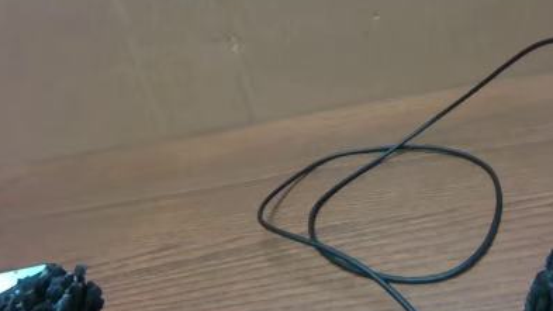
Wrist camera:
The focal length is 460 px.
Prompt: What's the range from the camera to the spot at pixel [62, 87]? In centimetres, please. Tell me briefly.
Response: The spot at pixel [62, 87] sits 69.0 cm from the camera.

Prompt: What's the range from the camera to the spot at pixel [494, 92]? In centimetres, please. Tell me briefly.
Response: The spot at pixel [494, 92] sits 54.6 cm from the camera.

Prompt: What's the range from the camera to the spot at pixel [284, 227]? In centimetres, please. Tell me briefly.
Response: The spot at pixel [284, 227] sits 43.2 cm from the camera.

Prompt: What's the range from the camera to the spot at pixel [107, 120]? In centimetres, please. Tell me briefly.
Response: The spot at pixel [107, 120] sits 70.4 cm from the camera.

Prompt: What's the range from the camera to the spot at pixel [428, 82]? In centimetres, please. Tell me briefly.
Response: The spot at pixel [428, 82] sits 59.8 cm from the camera.

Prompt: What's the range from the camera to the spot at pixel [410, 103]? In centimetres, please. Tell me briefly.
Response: The spot at pixel [410, 103] sits 58.2 cm from the camera.

